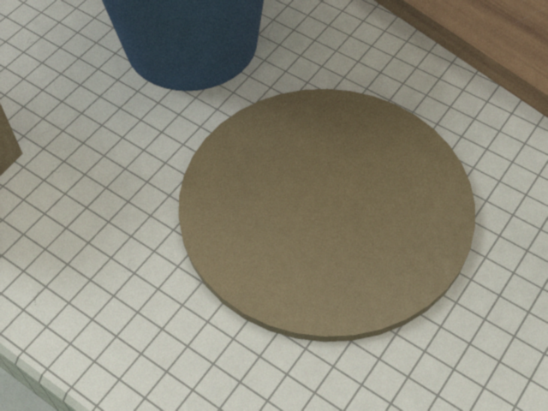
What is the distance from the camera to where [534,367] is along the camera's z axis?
0.782ft

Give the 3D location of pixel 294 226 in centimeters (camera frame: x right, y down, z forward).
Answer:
(0.7, 0.7, 26.2)

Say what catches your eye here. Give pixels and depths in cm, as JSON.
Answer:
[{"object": "coaster", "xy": [326, 215], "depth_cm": 26.4}]

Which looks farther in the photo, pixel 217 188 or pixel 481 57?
pixel 481 57

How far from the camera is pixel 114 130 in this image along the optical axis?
0.951 feet

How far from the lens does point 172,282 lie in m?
0.26

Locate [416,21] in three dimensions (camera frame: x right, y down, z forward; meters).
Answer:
(0.055, -0.071, 0.313)

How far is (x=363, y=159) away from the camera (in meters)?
0.28

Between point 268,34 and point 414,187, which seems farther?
point 268,34

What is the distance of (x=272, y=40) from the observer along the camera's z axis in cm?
31.4

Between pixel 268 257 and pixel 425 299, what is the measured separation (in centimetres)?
5.0

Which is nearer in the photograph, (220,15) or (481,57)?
(220,15)

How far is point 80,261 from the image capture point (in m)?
0.26

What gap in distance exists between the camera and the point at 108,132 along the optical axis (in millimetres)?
289

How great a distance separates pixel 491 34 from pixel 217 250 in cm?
13.3

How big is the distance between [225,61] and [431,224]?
94 mm

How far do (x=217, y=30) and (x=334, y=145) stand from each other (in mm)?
55

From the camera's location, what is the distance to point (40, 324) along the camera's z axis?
0.814 ft
